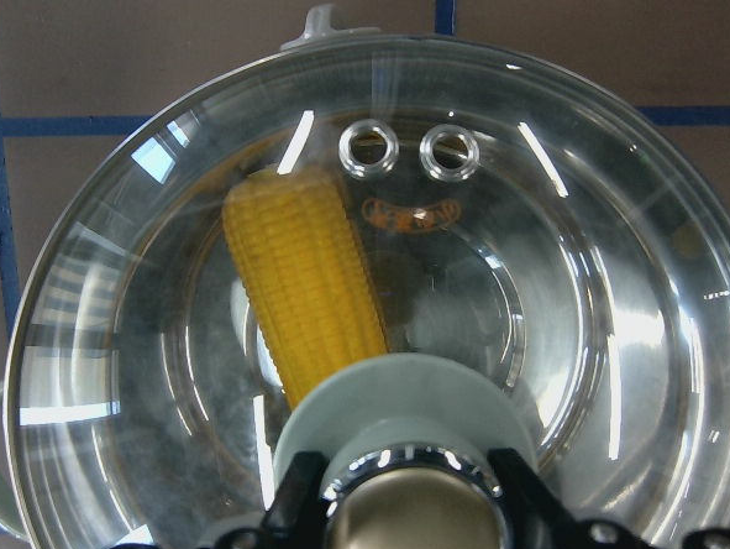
### For this image, determine the depth of the spot at (75, 510). (in m) Return JSON.
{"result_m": 0.195}

### Roughly how far is the spot at (398, 440) from the spot at (387, 209) in the actual scene (m)? Return JSON.
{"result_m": 0.133}

### what depth is the spot at (387, 209) at
(in m) Return JSON.
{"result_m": 0.249}

### Depth comparison between the spot at (398, 440) and the spot at (320, 276): which is farther? Return JSON.
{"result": "spot at (320, 276)"}

### If I drew a straight line from the spot at (320, 276) to the spot at (75, 510), how long would it be (m)? Return JSON.
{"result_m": 0.116}

### Give me the range from the camera to the spot at (168, 484). (in m) Return JSON.
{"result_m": 0.225}

### For the log: distance between the spot at (168, 484) and the spot at (67, 108) (m)? Return JSON.
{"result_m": 0.199}

### Is the spot at (67, 108) less than 0.16 m away from where the picture was taken? Return JSON.
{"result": false}

